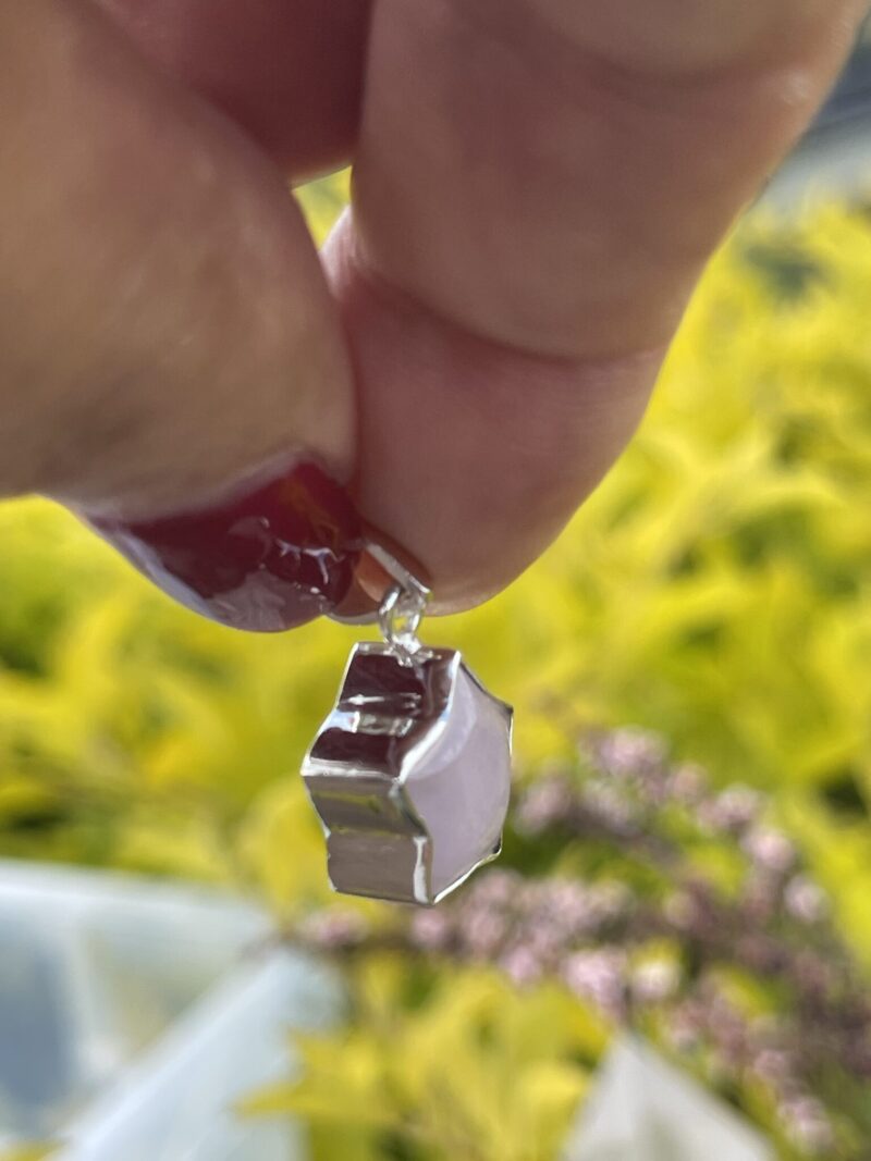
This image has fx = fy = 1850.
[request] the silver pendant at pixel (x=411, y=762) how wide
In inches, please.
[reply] 0.4 inches.
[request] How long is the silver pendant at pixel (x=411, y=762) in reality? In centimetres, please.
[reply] 1.7 centimetres.
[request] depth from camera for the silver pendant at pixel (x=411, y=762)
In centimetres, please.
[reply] 9.2 centimetres.
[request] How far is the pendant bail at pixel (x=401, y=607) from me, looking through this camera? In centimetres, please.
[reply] 10.4 centimetres.
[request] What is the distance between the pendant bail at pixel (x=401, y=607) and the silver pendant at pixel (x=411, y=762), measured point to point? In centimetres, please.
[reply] 1.5 centimetres.
